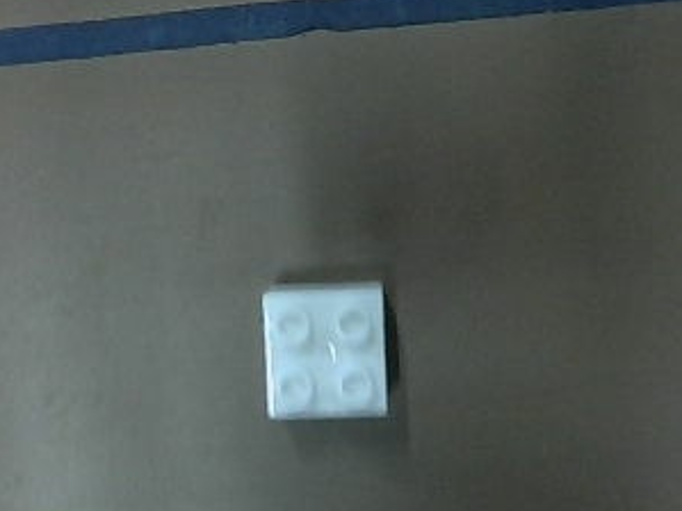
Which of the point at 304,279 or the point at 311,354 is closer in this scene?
the point at 311,354

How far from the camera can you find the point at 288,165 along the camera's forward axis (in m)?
0.301

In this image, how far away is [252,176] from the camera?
0.991 feet

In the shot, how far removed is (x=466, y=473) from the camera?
0.304m

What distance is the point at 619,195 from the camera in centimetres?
29.6

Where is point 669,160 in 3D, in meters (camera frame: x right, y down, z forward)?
(0.093, -0.027, 0.295)

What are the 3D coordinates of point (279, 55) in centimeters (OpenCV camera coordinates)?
(-1.7, -5.7, 29.9)

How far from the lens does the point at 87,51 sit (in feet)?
0.990

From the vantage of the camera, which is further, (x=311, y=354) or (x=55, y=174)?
(x=55, y=174)

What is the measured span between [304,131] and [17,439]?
121mm

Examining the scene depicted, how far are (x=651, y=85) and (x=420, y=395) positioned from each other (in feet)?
0.360

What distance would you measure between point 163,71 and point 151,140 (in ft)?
0.064

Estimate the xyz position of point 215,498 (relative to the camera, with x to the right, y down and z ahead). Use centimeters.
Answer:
(-3.6, 7.0, 30.9)

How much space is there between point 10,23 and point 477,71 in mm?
133

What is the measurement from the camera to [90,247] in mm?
306

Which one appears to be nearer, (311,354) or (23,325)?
(311,354)

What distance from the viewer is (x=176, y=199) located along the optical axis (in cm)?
30.4

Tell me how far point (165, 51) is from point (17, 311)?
0.280ft

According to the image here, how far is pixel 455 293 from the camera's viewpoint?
0.301 m

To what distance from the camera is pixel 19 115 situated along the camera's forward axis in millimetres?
304
